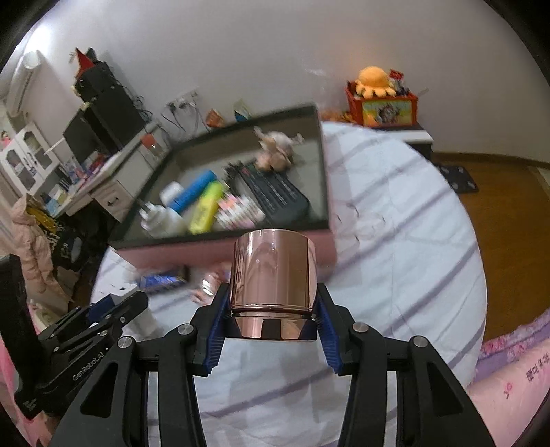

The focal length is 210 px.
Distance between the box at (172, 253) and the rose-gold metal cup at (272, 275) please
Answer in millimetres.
150 mm
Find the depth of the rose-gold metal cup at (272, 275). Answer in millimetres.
99 mm
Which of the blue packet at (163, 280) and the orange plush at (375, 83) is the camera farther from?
The orange plush
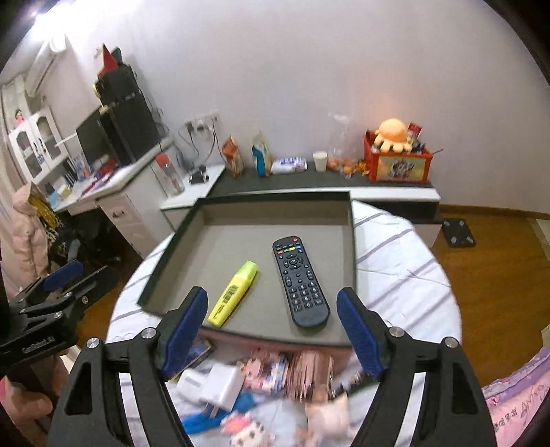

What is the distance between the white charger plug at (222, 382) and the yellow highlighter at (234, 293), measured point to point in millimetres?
121 mm
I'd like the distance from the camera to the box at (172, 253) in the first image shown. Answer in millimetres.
206 mm
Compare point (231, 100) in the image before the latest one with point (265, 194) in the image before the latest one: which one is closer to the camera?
Point (265, 194) in the image before the latest one
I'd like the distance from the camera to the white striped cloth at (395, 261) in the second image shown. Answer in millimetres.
270 mm
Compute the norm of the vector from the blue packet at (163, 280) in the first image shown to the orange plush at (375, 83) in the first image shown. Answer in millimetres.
1033 mm
